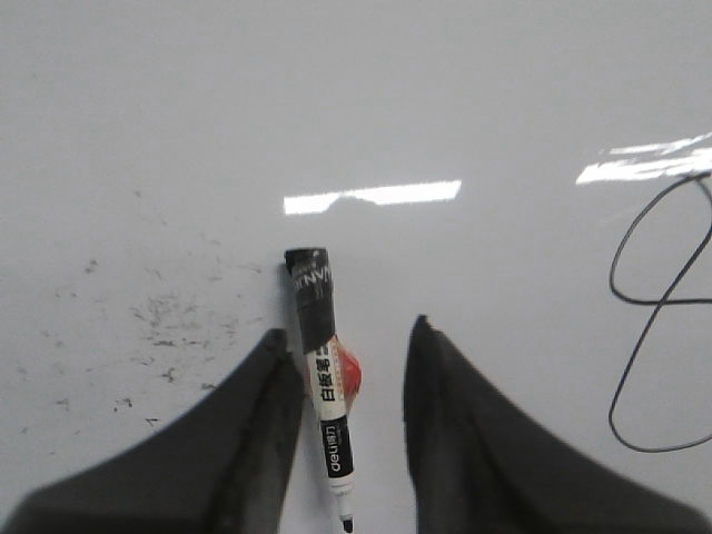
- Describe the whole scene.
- A black and white marker with Chinese writing on it is in front of a pale, glossy surface that looks like a whiteboard, with a round red object partly hidden behind the marker. Dark smudges mark the left side of the surface, and a curving dark line runs down the right side. Two blurry dark gripper fingers reach in from the bottom of the view.
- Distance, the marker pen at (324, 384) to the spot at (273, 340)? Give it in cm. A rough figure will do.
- Roughly 16 centimetres
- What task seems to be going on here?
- Probably reaching for the marker.
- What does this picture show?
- It shows a gripper's two dark fingers near a black and white marker against a pale, smudged surface.
